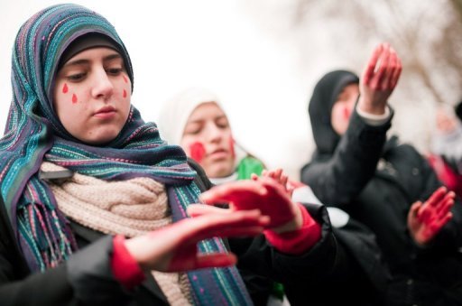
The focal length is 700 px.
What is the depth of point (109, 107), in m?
1.122
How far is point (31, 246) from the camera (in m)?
1.018
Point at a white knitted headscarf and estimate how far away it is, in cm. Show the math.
Position in the image: (182, 114)
Edge pixels: (161, 110), (246, 153)
Size in pixels = sqrt((246 - 161)^2 + (153 - 110)^2) = 95 px
Actual size: about 23.0 cm
Distance = focal length * actual size / size in pixels = 700 * 23.0 / 95 = 169.5 cm
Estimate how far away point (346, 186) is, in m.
1.636
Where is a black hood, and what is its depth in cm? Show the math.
Position in the image: (325, 108)
Edge pixels: (318, 153), (336, 70)
Size in pixels = sqrt((336 - 318)^2 + (153 - 70)^2) = 85 px
Actual size: about 23.0 cm
Distance = focal length * actual size / size in pixels = 700 * 23.0 / 85 = 189.4 cm
